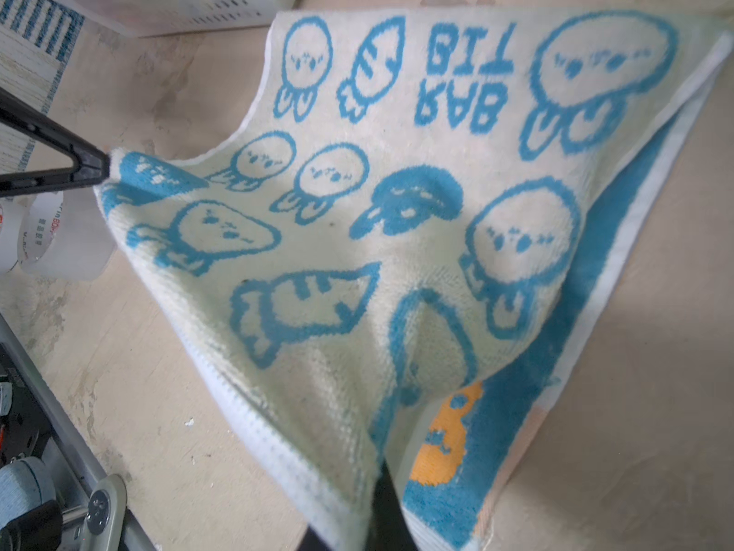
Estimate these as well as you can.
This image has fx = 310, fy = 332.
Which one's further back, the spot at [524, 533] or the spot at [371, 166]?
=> spot at [371, 166]
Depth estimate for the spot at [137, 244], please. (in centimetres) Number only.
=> 12.1
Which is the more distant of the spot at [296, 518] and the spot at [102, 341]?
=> spot at [102, 341]
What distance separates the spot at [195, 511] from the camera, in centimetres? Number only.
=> 20.6
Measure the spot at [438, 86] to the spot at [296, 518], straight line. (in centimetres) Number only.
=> 23.8
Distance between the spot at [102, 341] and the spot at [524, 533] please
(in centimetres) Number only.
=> 35.3
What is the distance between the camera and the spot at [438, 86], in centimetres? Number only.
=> 16.8
